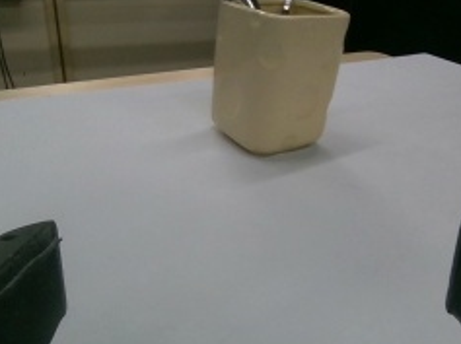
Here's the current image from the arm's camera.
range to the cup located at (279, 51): 29 centimeters
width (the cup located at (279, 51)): 10 centimeters
